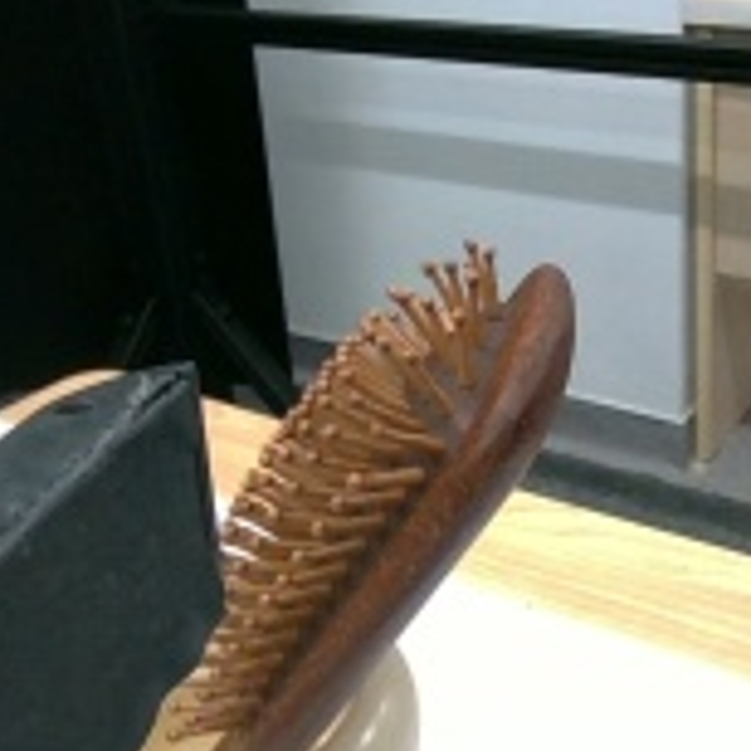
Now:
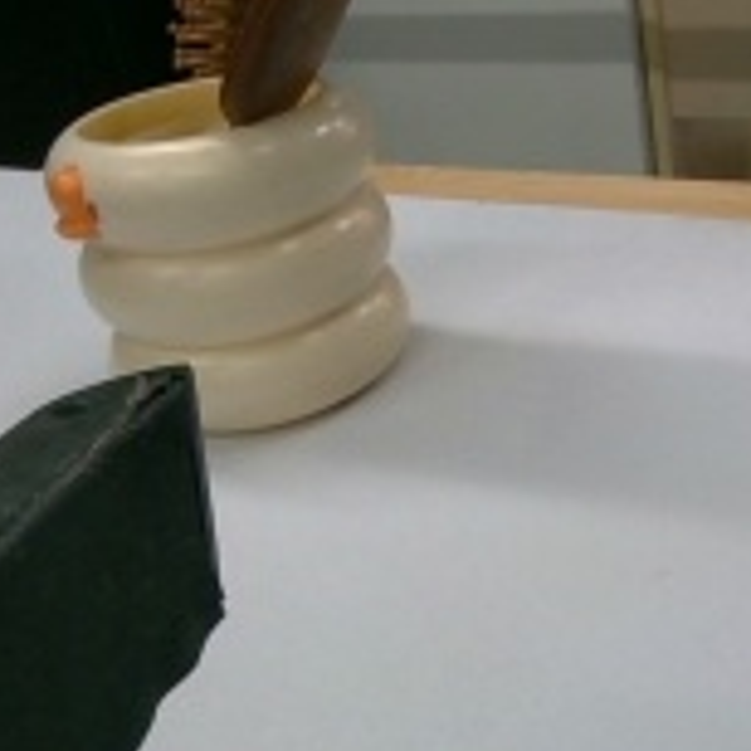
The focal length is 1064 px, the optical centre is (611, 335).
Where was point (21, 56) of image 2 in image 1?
[47, 149]
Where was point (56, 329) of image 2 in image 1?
out of view
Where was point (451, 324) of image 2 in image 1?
out of view
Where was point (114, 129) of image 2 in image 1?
hidden
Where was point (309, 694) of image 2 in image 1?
out of view
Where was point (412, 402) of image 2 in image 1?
out of view
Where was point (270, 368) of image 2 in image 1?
out of view
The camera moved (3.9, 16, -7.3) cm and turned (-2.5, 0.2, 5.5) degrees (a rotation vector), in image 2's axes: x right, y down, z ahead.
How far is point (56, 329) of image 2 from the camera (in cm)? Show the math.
Same point in image 1: out of view, so can't triangulate
Depth ~ 44.4 cm
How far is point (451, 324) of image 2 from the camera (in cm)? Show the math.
Same point in image 1: out of view, so can't triangulate
Depth ~ 40.5 cm
